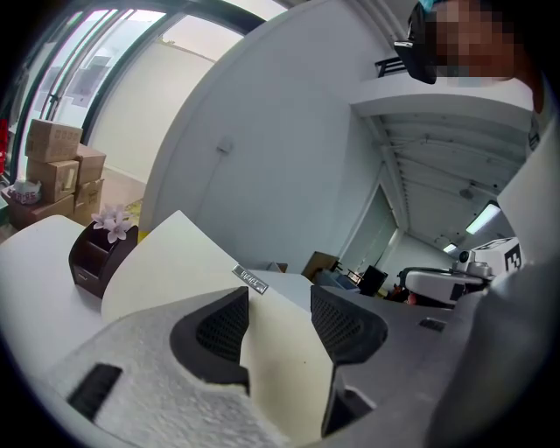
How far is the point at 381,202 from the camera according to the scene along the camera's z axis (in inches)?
95.24

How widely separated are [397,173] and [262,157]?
251.8cm

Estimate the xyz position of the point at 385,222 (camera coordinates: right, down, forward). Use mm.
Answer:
(2779, -9, 2961)

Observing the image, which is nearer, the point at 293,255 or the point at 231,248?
the point at 231,248

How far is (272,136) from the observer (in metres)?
0.852

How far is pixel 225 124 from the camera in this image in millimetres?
690

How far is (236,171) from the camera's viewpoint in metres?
0.838

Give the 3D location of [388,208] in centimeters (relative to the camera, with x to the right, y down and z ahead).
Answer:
(276.0, -36.5, 280.0)

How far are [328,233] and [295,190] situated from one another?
29.77 inches

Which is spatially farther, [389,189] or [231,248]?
[389,189]

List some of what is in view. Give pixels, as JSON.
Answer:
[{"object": "small metal tag", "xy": [251, 279]}, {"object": "pale flower", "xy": [116, 231]}]

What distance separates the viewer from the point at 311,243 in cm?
147.4

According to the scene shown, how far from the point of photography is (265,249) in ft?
3.910

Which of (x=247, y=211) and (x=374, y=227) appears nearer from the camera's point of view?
(x=247, y=211)

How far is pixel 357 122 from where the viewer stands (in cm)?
116.0

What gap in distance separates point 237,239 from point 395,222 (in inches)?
193.62

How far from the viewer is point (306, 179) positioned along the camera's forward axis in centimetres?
112.8

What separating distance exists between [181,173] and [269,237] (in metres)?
0.825
